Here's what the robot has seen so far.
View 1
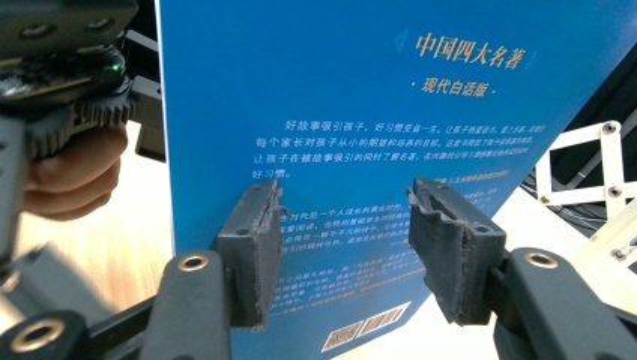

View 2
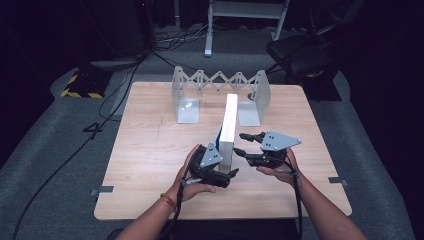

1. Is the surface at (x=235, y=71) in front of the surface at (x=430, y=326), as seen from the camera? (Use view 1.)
Yes.
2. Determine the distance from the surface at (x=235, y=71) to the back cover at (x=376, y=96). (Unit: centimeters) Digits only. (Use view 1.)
4.6
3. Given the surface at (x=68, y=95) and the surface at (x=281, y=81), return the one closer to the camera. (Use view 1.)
surface at (x=281, y=81)
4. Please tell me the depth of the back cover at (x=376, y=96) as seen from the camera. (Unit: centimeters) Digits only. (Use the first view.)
10.6
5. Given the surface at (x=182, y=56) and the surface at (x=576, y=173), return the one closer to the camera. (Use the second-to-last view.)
surface at (x=182, y=56)
